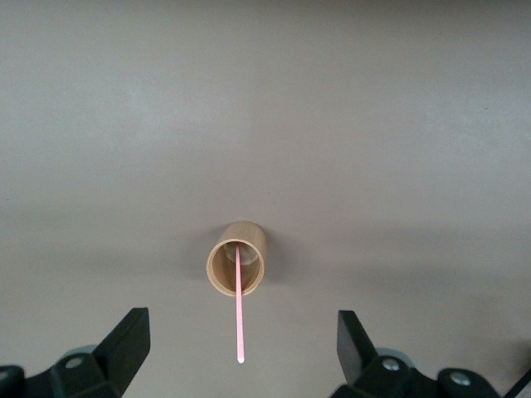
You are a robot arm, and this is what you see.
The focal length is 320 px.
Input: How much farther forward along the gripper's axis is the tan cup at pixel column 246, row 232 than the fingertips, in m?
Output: 0.313m.
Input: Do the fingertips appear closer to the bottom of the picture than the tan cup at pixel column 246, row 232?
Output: Yes.
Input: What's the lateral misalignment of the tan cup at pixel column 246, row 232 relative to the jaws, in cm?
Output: I'd say 1.8cm left.
